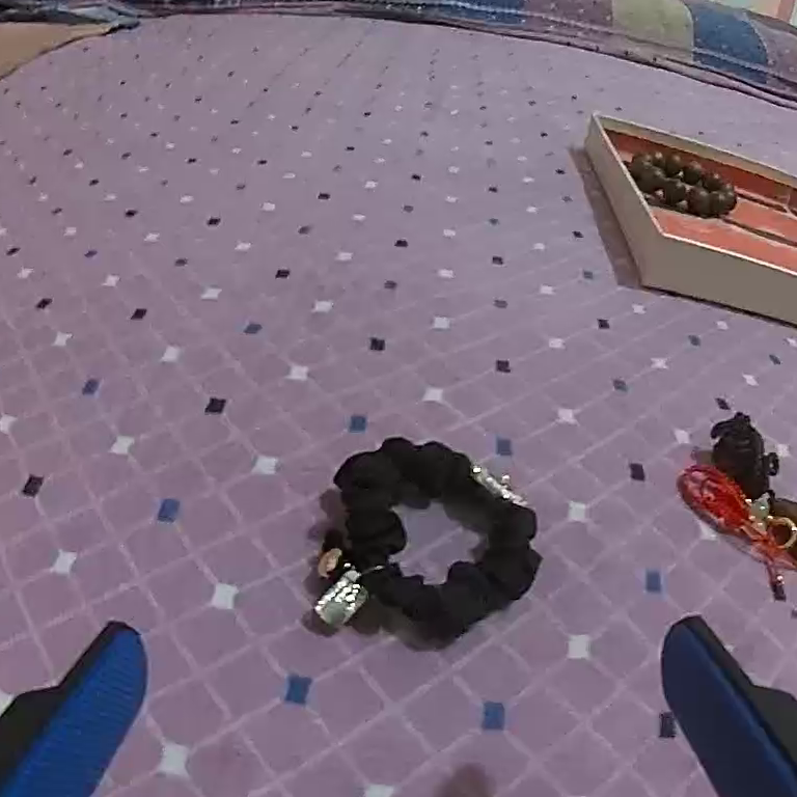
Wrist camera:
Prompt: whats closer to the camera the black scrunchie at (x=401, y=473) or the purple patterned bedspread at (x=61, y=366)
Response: The black scrunchie, I think.

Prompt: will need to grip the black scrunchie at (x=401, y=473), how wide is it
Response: I'd put it at 64 mm.

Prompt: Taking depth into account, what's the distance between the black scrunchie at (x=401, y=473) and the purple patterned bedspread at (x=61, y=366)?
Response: Somewhere around 151 mm.

